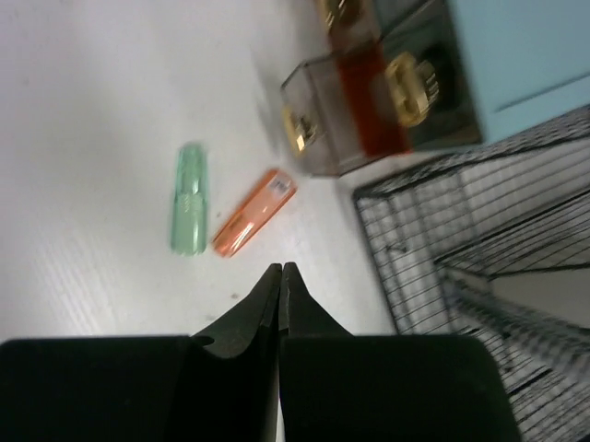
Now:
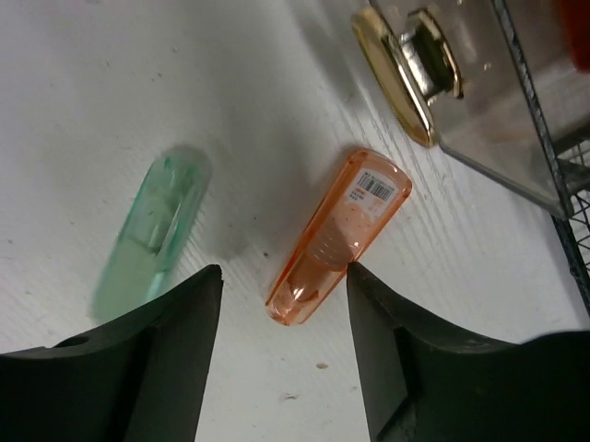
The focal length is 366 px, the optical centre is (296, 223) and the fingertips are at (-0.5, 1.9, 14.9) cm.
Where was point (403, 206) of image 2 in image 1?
[292, 202]
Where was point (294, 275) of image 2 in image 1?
[233, 225]
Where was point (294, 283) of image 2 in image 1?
[233, 229]
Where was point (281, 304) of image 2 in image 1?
[222, 242]
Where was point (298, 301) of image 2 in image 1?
[232, 241]
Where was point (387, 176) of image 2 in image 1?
[286, 181]
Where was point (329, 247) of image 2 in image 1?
[254, 211]
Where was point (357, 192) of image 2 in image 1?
[271, 186]
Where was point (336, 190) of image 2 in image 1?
[262, 183]
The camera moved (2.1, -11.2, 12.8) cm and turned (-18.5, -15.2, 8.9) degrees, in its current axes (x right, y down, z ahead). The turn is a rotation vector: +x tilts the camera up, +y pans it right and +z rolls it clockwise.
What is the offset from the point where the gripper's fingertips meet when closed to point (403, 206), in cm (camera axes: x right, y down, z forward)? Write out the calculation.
Same point in image 1: (292, 202)
Lens distortion: small
Without the rotation = (292, 202) rotated by (18.5, 15.2, -8.9) degrees = (382, 66)
Disparity in y = 66 - 206 = -140 px
Pixels from centre = 66 - 223 = -157 px
Depth = (focal length · move down - pixels from centre · move ahead) / disparity = (366 · (-11.2) - (-157) · 12.8) / (-140) = (-4099.2 - (-2009.6)) / (-140) = -2089.6 / (-140) = 14.9 cm
Right of the camera = (x - centre x) · depth / focal length = (403 - 296) · 14.9 / 366 = 4.4 cm
Down from the camera = (y - centre y) · depth / focal length = (206 - 223) · 14.9 / 366 = -0.7 cm
Offset = (right, down, depth) - fingertips = (4.4, -0.7, 14.9) - (-0.5, 1.9, 14.9) = (4.9, -2.6, 0.0) cm
If I closed now, would that point be between the fingertips? no
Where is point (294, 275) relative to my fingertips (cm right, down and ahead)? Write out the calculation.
Same point in image 1: (233, 225)
Lens distortion: small
Without the rotation = (233, 225) rotated by (18.5, 15.2, -8.9) degrees = (322, 106)
Disparity in y = 106 - 275 = -169 px
Pixels from centre = 106 - 223 = -117 px
Depth = (focal length · move down - pixels from centre · move ahead) / disparity = (366 · (-11.2) - (-117) · 12.8) / (-169) = (-4099.2 - (-1497.6)) / (-169) = -2601.6 / (-169) = 15.4 cm
Right of the camera = (x - centre x) · depth / focal length = (294 - 296) · 15.4 / 366 = -0.1 cm
Down from the camera = (y - centre y) · depth / focal length = (275 - 223) · 15.4 / 366 = 2.2 cm
Offset = (right, down, depth) - fingertips = (-0.1, 2.2, 15.4) - (-0.5, 1.9, 14.9) = (0.4, 0.3, 0.5) cm
If I closed now, would that point be between the fingertips? yes
